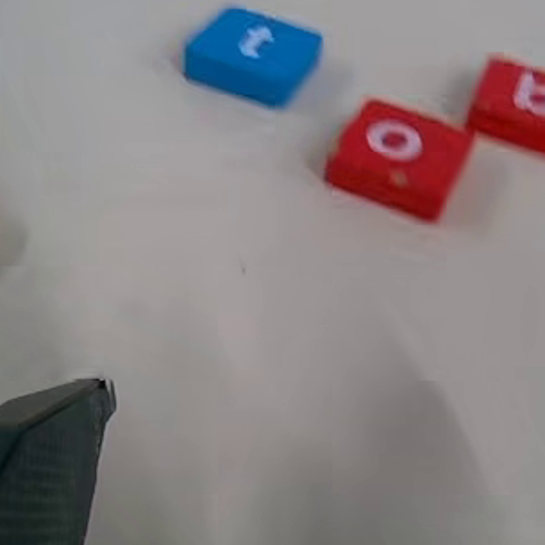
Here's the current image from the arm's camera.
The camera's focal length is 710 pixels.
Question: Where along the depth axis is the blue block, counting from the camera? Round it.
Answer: 19 centimetres.

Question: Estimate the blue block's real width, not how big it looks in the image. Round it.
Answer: 3 centimetres.

